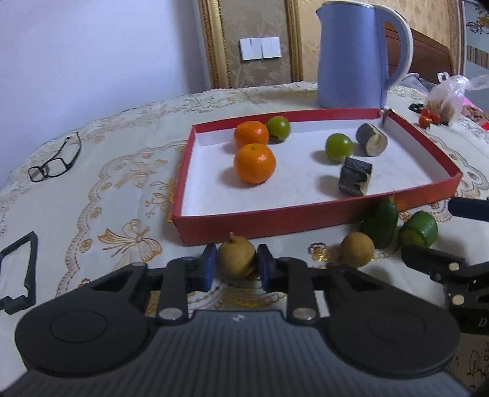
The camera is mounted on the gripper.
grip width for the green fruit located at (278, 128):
32 mm.
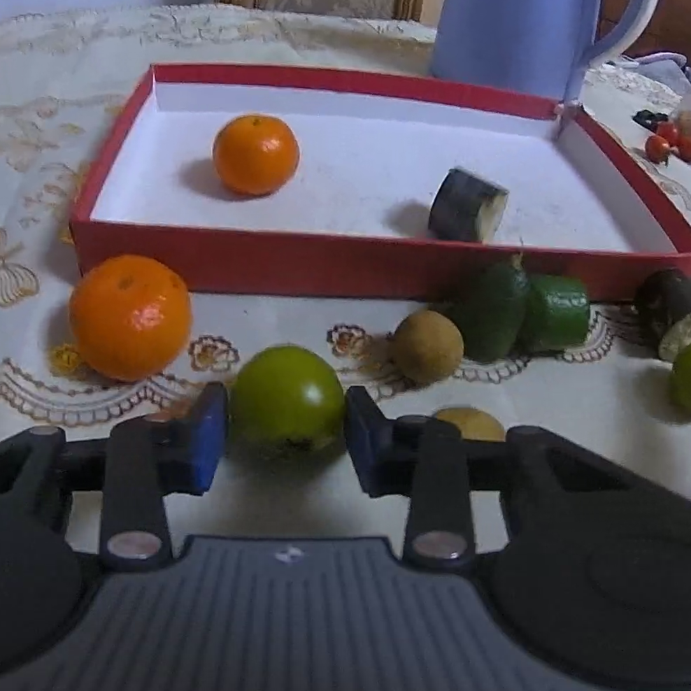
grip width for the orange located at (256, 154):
43 mm.
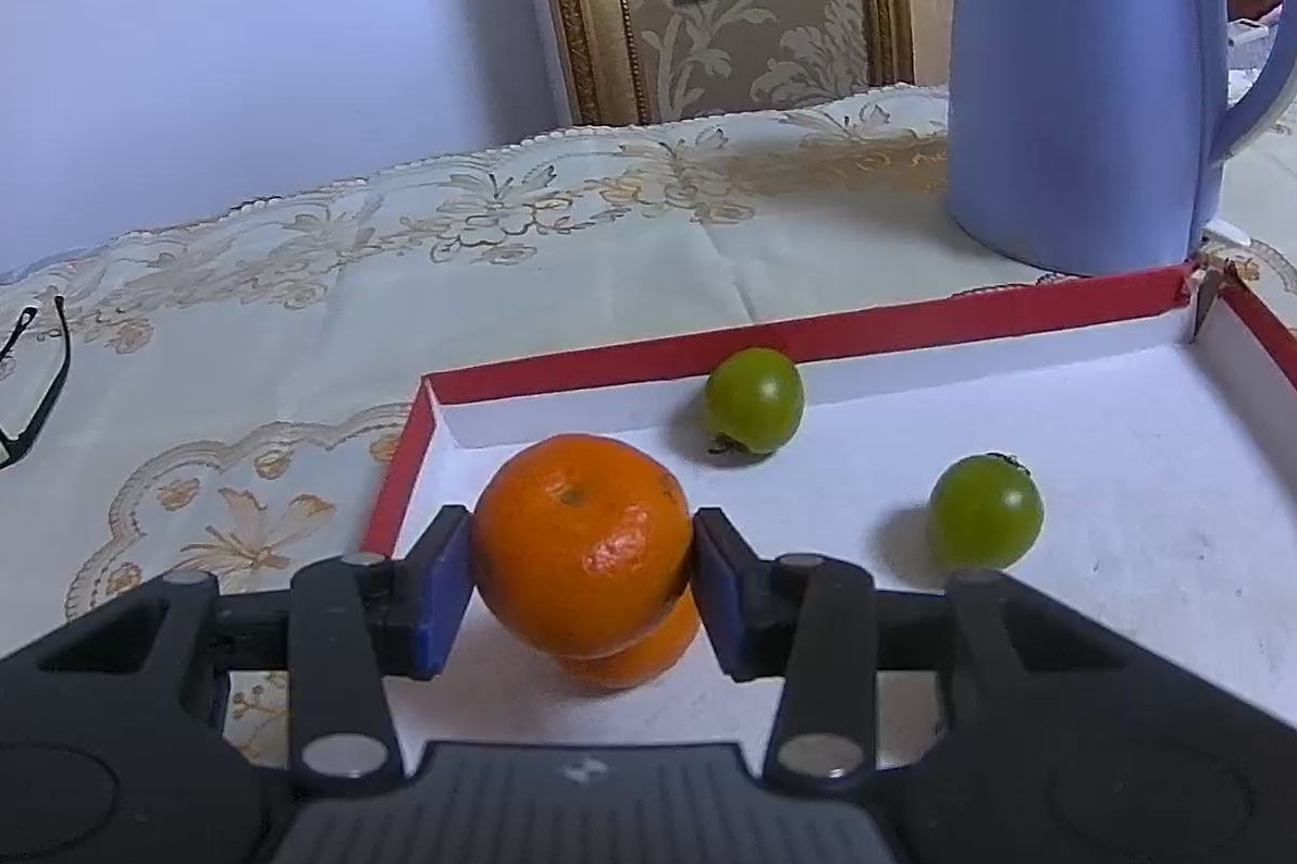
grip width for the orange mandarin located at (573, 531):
36 mm.
